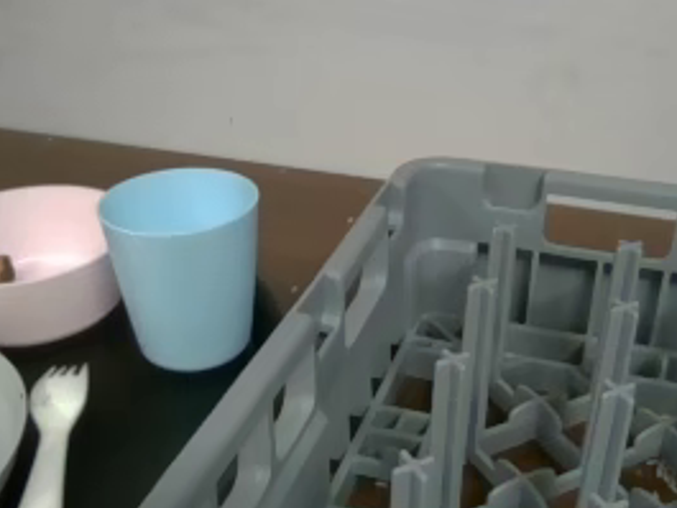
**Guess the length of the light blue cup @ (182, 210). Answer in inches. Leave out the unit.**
4.1

